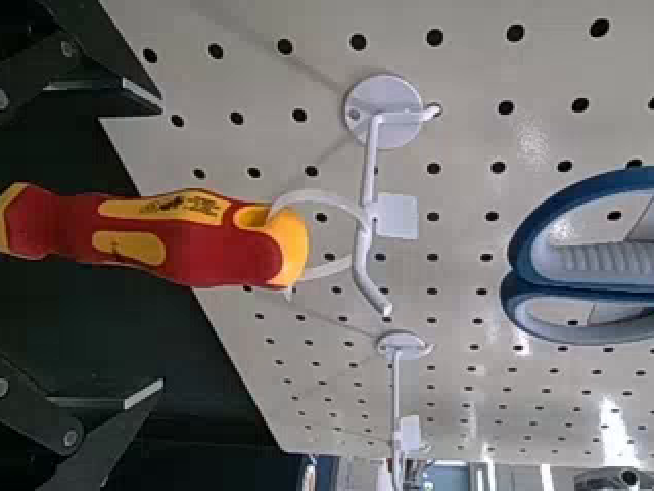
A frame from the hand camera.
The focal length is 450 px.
> I'd like to know how much farther the spot at (321, 134) is than the spot at (628, 295) from where the camera is.
Options: 11.5 inches | 6.3 inches | 3.4 inches | 1.9 inches
3.4 inches
> I'd like to know how much farther the spot at (411, 305) is than the pegboard at pixel (542, 82) from where the camera is.
Options: 4.2 inches | 0.8 inches | 2.5 inches | 1.4 inches
4.2 inches
> I'd like to know how much farther the spot at (428, 348) is than the spot at (577, 252) from where the camera is.
Options: 7.2 inches | 14.3 inches
7.2 inches
> I'd like to know how much farther the spot at (68, 375) is than the white hook at pixel (368, 195) from where the camera is.
Options: 12.6 inches | 3.4 inches | 6.5 inches
12.6 inches
> What distance separates the spot at (189, 66) from the camera?
Options: 34.5 inches | 74.4 inches | 16.0 inches | 7.4 inches
7.4 inches
> Please estimate how far the white hook at pixel (368, 195) lies from the pegboard at pixel (542, 82).
Options: 2.2 inches | 1.5 inches | 3.4 inches
3.4 inches
